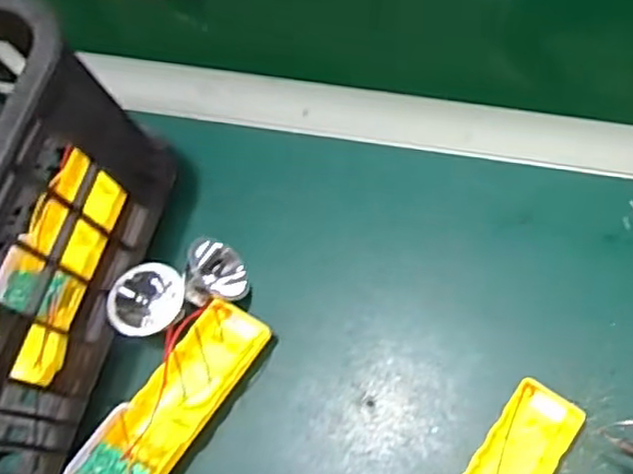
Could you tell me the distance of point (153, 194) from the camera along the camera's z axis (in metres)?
0.479

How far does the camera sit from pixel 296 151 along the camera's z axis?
476 millimetres

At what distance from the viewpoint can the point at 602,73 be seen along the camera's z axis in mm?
1124

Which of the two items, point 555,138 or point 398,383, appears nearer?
point 398,383

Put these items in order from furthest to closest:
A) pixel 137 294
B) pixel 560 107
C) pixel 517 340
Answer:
1. pixel 560 107
2. pixel 137 294
3. pixel 517 340

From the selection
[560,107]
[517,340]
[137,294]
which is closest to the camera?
[517,340]

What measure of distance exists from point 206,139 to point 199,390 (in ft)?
0.591

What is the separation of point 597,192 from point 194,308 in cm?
27.3

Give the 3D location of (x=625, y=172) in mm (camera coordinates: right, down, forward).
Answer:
(215, -47, 416)

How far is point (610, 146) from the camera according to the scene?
0.443 m

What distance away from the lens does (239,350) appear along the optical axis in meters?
0.414

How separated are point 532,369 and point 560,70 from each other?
0.929 metres

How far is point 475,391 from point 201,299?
17.9 cm

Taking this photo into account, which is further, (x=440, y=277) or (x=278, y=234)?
(x=278, y=234)

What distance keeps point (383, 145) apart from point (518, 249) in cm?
12.4

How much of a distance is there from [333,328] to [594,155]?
22.1 cm

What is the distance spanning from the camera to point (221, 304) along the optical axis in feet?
1.412

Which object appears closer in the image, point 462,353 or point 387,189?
point 462,353

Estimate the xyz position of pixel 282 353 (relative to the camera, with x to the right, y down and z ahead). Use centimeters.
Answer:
(-1.8, 7.4, 42.5)

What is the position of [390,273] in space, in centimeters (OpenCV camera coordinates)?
(5.1, 2.5, 43.4)

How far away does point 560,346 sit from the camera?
37.7 centimetres

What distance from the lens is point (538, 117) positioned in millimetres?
489

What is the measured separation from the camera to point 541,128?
0.472 metres
